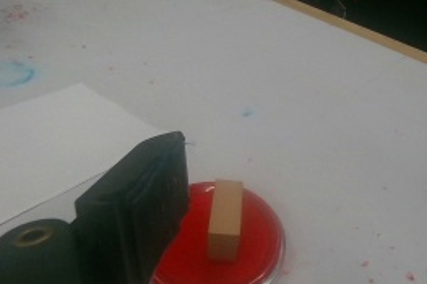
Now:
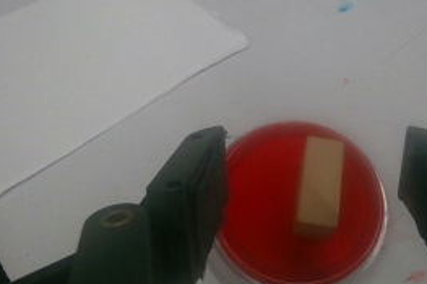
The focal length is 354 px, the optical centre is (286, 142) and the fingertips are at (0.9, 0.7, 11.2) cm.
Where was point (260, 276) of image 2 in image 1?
out of view
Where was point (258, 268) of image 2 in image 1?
out of view
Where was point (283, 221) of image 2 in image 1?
[199, 251]
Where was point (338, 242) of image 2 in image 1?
[245, 263]
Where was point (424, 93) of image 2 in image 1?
[309, 164]
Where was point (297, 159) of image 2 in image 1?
[209, 202]
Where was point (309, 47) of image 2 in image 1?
[220, 139]
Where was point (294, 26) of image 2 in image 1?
[208, 126]
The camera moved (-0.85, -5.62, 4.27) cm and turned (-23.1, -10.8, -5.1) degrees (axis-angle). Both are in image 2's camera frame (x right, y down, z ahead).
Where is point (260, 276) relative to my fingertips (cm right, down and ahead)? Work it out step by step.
Same point in image 1: out of view, so can't triangulate
Depth ~ 13.8 cm
Right of the camera = (x - centre x) * depth / focal length = (260 - 286) * 13.8 / 354 = -1.0 cm
Down from the camera = (y - centre y) * depth / focal length = (276 - 142) * 13.8 / 354 = 5.2 cm
Offset = (right, down, depth) - fingertips = (-1.0, 5.2, 13.8) - (0.9, 0.7, 11.2) = (-1.9, 4.5, 2.6) cm
Between the fingers? no
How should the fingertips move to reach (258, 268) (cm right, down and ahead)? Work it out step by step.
Same point in image 1: out of view, so can't triangulate
Depth ~ 13.9 cm
Right of the camera = (x - centre x) * depth / focal length = (258 - 286) * 13.9 / 354 = -1.1 cm
Down from the camera = (y - centre y) * depth / focal length = (268 - 142) * 13.9 / 354 = 4.9 cm
Offset = (right, down, depth) - fingertips = (-1.1, 4.9, 13.9) - (0.9, 0.7, 11.2) = (-2.0, 4.2, 2.7) cm
Between the fingers? no
